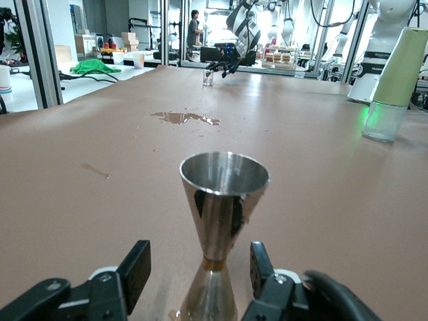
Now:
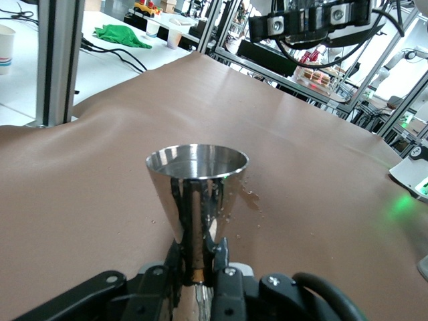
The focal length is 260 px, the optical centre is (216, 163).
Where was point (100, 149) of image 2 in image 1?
[91, 115]
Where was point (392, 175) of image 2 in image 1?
[351, 98]
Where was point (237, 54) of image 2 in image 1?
[201, 61]
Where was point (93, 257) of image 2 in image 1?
[98, 151]
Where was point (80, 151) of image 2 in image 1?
[76, 117]
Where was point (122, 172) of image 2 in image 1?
[110, 122]
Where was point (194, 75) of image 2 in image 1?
[162, 77]
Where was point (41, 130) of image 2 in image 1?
[45, 110]
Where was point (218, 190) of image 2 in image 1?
moved
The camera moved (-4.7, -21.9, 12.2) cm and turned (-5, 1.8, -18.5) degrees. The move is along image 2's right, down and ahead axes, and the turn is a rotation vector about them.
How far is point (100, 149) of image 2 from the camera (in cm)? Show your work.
Same point in image 1: (91, 115)
Lens distortion: small
Corrected for the turn = (91, 115) rotated by (5, -1.8, 18.5) degrees = (104, 50)
Shift in y = 50 − 149 = -99 px
Pixels from centre = 50 − 163 = -113 px
Depth = (focal length × move down − pixels from centre × move ahead) ÷ shift = (260 × (-21.9) − (-113) × 12.2) ÷ (-99) = (-5694 − (-1378.6)) ÷ (-99) = -4315.4 ÷ (-99) = 43.6 cm
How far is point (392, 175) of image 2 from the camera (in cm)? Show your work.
Same point in image 1: (351, 98)
Lens distortion: small
Corrected for the turn = (351, 98) rotated by (5, -1.8, 18.5) degrees = (360, 121)
Shift in y = 121 − 175 = -54 px
Pixels from centre = 121 − 163 = -42 px
Depth = (focal length × move down − pixels from centre × move ahead) ÷ shift = (260 × (-21.9) − (-42) × 12.2) ÷ (-54) = (-5694 − (-512.4)) ÷ (-54) = -5181.6 ÷ (-54) = 96.0 cm
